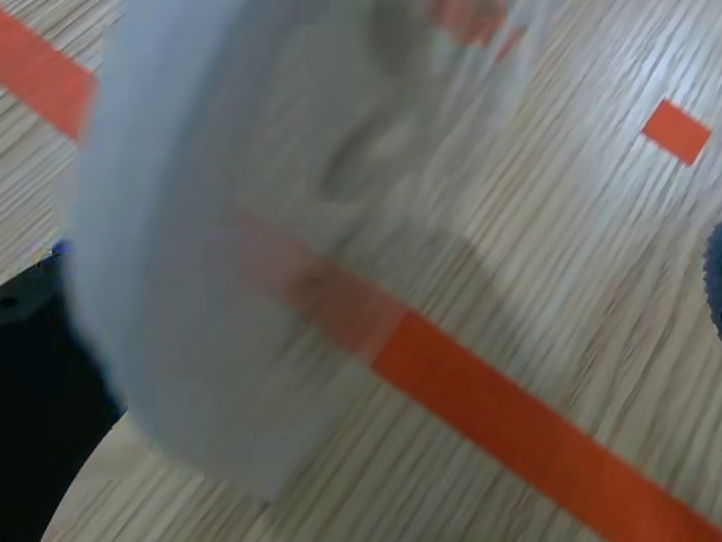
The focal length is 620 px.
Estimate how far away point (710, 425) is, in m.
0.17
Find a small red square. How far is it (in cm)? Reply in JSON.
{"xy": [681, 135], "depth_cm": 21.0}
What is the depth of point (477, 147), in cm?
19.9
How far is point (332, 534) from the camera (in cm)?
14.8
